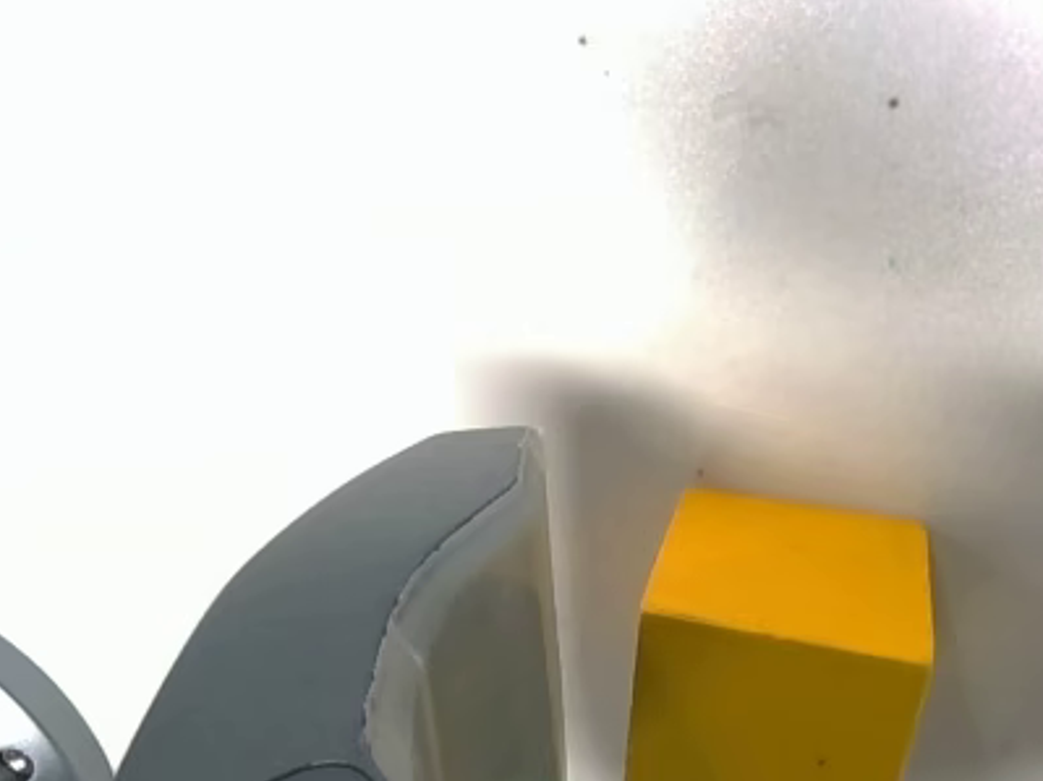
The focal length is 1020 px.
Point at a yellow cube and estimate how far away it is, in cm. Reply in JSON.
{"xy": [785, 633], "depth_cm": 13.9}
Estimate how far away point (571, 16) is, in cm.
14.5
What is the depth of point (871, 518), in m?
0.167
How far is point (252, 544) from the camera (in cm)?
21.0
